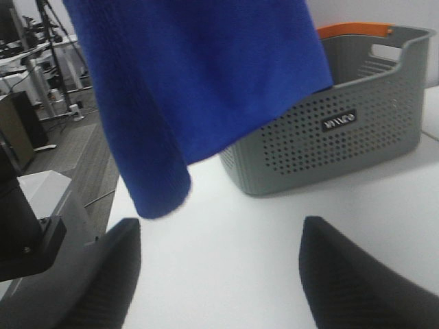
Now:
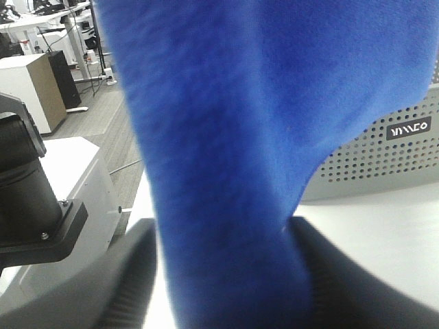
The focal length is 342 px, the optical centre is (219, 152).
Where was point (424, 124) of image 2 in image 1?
[351, 116]
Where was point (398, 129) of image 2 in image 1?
[330, 121]
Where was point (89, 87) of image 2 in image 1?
[56, 125]
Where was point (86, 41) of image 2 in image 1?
[48, 81]
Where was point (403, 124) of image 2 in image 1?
[333, 117]
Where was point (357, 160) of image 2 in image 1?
[301, 152]
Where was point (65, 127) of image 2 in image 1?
[34, 166]
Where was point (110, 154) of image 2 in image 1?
[83, 188]
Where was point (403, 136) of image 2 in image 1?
[336, 127]
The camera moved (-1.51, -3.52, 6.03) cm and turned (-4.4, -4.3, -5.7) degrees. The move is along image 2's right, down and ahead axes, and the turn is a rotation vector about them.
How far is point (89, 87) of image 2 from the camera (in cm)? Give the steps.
In image 1: (56, 125)
Lens distortion: small
Corrected for the turn = (56, 125) rotated by (4.4, 4.3, 5.7) degrees = (90, 85)
Shift in y = 85 - 87 = -2 px, too small to triangulate
Estimated depth ≈ 384.3 cm
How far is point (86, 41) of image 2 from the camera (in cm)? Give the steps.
In image 1: (48, 81)
Lens distortion: small
Corrected for the turn = (48, 81) rotated by (4.4, 4.3, 5.7) degrees = (85, 41)
Shift in x = 85 - 86 = -1 px, too small to triangulate
Estimated depth ≈ 396.6 cm
